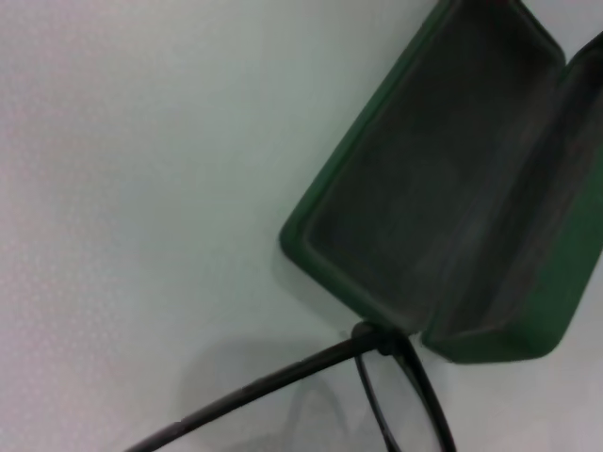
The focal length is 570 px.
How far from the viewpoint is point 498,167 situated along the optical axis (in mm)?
255

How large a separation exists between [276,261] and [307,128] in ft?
0.180

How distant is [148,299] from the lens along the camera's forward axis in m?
0.193

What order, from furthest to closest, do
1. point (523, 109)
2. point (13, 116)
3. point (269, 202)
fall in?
point (523, 109) → point (269, 202) → point (13, 116)

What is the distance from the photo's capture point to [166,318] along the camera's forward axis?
0.640 feet

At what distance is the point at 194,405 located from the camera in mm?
196

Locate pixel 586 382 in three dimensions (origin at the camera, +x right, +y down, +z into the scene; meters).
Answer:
(0.135, 0.075, 0.280)

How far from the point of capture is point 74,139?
0.619ft

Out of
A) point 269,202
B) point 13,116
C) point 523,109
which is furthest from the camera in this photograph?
point 523,109

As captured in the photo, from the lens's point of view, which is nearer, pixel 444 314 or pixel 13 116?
pixel 13 116

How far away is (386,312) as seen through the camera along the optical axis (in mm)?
220

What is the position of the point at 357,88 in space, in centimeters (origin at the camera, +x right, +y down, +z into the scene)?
(2.1, -5.9, 24.0)

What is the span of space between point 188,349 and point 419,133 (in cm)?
12.7

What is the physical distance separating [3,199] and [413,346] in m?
0.158

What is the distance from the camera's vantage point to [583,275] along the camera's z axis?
0.174 meters

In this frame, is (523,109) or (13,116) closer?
(13,116)

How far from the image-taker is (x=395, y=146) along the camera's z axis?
23.3 cm

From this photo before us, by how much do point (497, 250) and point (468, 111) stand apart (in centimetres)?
6.7

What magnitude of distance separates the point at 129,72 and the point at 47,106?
0.030m

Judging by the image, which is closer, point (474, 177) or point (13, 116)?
point (13, 116)

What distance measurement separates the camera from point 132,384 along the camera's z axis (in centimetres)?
18.8

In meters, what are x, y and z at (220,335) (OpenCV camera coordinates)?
(-0.031, 0.038, 0.203)

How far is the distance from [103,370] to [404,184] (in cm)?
13.2
